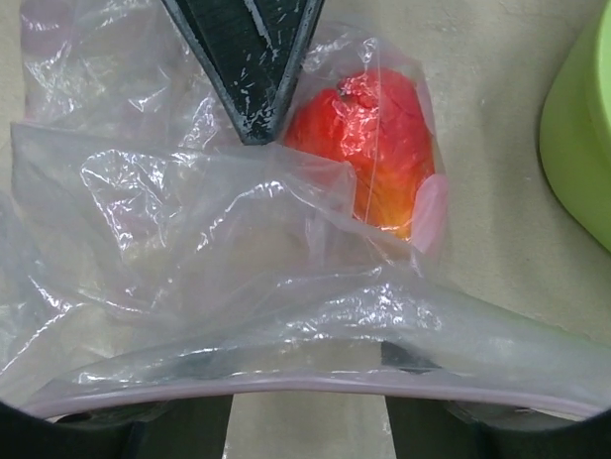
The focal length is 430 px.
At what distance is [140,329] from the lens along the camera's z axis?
0.204m

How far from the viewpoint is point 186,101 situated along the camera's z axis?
206mm

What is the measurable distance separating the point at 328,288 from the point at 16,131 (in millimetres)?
166

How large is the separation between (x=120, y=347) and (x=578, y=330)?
224 millimetres

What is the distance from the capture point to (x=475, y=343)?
0.189 meters

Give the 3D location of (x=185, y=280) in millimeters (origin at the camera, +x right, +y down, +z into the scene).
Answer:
(-55, 24, 200)

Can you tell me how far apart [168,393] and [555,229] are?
0.203 metres

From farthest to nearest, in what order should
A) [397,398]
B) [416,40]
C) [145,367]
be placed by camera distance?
[416,40] → [145,367] → [397,398]

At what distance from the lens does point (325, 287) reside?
0.623 feet

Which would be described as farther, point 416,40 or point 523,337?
point 416,40

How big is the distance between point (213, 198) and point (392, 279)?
0.089 metres

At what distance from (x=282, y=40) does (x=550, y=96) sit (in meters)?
0.130

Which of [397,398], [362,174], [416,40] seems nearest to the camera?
[397,398]

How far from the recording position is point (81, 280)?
0.208 meters

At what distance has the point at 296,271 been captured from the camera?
0.194m

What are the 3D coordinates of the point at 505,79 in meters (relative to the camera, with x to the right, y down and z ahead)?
(0.105, -0.079, 0.224)

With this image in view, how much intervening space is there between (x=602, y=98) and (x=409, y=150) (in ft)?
0.219

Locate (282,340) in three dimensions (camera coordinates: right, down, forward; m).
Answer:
(-0.010, 0.049, 0.187)

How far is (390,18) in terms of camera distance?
0.738 feet

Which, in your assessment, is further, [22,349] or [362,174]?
[22,349]

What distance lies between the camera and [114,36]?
0.214 meters

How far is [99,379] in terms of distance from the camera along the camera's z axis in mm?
202

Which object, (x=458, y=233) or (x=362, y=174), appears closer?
(x=362, y=174)
